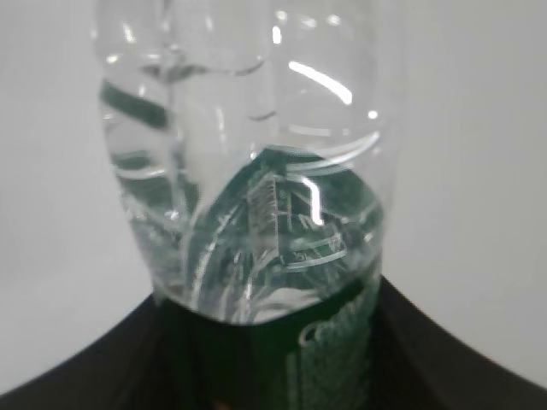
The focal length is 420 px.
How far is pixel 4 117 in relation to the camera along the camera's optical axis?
21.7cm

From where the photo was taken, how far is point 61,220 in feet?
0.73

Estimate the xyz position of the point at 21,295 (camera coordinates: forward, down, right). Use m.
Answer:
(0.221, 0.056, -0.133)

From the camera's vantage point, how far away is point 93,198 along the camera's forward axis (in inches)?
9.01

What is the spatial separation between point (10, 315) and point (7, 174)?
2.91 inches

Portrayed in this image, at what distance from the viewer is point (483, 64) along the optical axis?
9.85 inches

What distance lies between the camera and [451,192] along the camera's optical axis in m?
0.25

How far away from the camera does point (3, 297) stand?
0.22 m

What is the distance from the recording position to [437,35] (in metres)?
0.25

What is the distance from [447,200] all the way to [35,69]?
0.781ft

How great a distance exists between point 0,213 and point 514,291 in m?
0.29

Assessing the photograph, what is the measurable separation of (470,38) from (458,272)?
0.455ft

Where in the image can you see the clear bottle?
(249, 154)

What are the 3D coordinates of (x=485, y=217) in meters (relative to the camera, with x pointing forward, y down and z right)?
(0.252, 0.017, 0.126)

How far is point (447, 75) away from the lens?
24.9 centimetres
